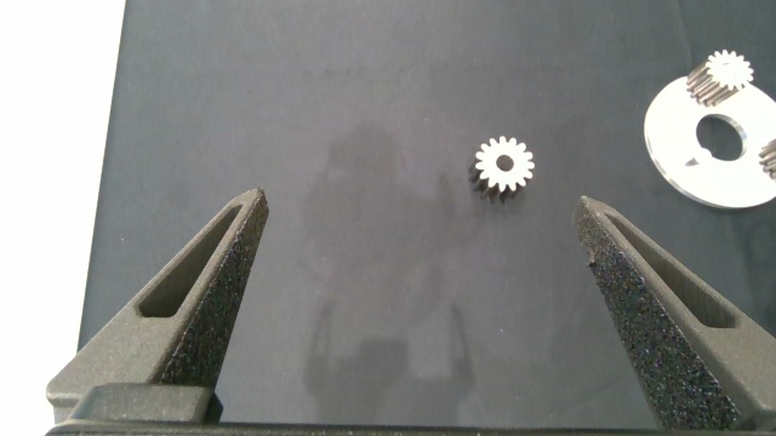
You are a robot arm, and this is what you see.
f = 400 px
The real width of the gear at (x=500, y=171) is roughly 56 mm.
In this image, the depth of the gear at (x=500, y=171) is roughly 334 mm.
